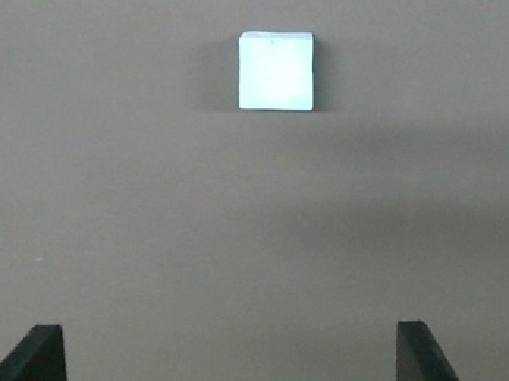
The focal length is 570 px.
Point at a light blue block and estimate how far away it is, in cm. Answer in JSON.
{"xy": [275, 59], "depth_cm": 47.7}
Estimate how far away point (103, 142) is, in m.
0.548
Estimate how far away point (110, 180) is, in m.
0.559
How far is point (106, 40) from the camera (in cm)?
52.1
